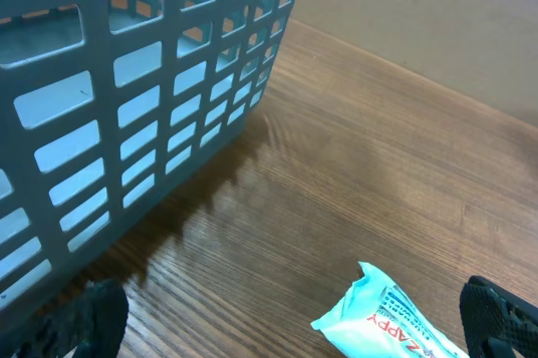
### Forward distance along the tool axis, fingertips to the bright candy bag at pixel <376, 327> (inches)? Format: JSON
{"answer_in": 2.5}

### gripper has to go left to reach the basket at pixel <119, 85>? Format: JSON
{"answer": true}

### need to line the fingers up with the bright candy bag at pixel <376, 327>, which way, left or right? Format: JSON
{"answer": "right"}

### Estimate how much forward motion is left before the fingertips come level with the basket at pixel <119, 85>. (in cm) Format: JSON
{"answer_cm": 6.6}

